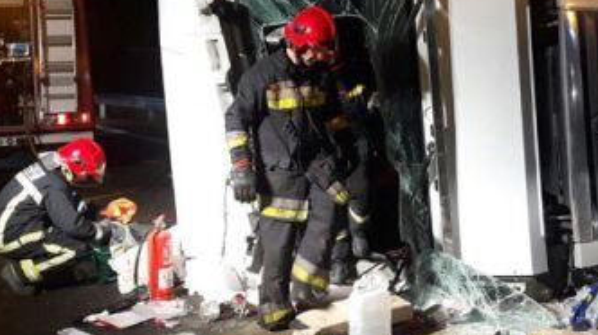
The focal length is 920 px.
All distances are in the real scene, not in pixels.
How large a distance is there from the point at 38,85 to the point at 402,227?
705 centimetres

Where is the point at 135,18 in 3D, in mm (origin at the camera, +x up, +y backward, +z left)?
(5385, -33255, 5862)

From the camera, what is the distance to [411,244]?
18.0 ft

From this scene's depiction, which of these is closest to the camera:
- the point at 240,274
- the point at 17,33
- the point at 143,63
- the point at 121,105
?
the point at 240,274

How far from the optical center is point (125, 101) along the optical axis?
19.9 metres

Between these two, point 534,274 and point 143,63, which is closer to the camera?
point 534,274

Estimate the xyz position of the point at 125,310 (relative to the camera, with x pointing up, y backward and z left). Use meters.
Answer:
(-0.88, -5.91, 1.07)

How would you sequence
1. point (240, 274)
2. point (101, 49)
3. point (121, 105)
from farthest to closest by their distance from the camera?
point (101, 49), point (121, 105), point (240, 274)

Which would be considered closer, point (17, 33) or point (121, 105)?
point (17, 33)

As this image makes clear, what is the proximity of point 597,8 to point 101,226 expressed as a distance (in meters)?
3.56

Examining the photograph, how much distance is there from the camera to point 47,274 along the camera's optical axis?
6394 mm

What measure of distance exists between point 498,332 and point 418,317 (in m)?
0.54

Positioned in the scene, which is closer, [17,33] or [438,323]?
[438,323]

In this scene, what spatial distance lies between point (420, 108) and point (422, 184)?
47cm

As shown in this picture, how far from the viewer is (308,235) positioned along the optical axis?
207 inches

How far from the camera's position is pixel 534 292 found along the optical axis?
5.20 metres

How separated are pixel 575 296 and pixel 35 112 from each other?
794 centimetres

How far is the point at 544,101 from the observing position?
5.18 meters

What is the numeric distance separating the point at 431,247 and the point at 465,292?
0.33 m

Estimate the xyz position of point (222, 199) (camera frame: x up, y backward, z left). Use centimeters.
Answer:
(-19, -569, 46)

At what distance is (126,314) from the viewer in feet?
18.8

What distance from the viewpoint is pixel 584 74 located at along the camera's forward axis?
15.6 ft

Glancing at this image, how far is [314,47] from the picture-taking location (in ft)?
16.5
